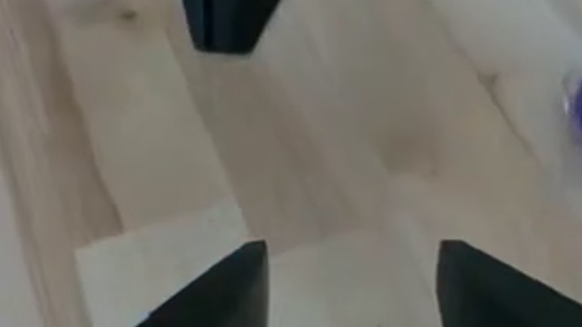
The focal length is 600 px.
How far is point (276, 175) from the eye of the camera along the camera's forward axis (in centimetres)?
16.8

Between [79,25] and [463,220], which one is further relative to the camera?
[79,25]

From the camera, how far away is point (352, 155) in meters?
0.174

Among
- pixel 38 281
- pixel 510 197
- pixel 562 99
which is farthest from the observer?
pixel 562 99

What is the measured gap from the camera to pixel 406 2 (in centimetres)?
20.9

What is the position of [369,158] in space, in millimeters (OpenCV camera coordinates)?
(23, -1, 174)

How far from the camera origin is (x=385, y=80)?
190mm

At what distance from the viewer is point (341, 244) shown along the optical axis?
0.159m

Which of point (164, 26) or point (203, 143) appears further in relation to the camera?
point (164, 26)

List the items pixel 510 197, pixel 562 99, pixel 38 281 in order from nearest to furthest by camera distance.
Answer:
pixel 38 281, pixel 510 197, pixel 562 99

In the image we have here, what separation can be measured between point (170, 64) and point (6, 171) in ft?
0.185

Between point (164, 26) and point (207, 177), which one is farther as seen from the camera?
point (164, 26)

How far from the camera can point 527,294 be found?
0.082 metres

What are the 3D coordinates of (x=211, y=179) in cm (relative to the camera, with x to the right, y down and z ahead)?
(-2.2, 0.4, 16.6)

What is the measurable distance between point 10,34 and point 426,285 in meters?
0.144

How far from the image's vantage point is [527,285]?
85mm

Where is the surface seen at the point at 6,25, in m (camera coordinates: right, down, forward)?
(-0.089, -0.043, 0.188)

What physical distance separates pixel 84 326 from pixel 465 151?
115 mm

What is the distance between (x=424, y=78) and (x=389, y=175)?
1.56 inches

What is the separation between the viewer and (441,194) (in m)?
0.170

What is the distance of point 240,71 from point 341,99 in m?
0.032

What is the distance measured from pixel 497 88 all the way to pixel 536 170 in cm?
3.1

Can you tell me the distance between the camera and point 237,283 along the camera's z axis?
0.086 metres
